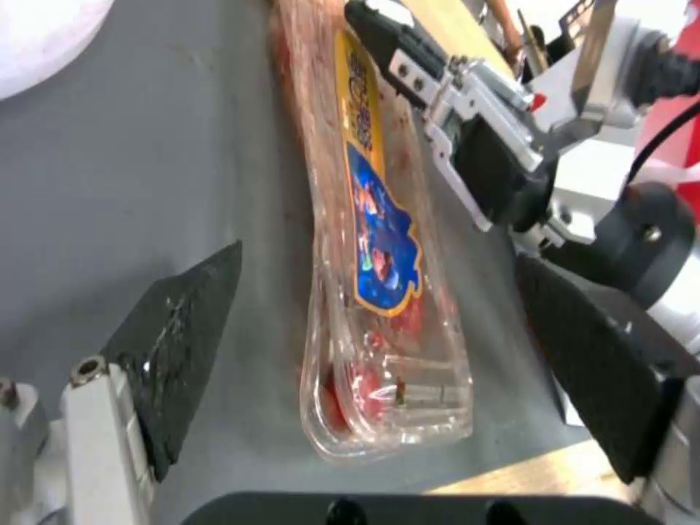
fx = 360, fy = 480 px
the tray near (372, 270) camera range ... 15 centimetres.
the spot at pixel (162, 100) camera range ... 15 centimetres.
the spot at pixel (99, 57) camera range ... 14 centimetres.
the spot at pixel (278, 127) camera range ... 20 centimetres.
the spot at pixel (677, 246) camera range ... 16 centimetres.
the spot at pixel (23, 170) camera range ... 11 centimetres.
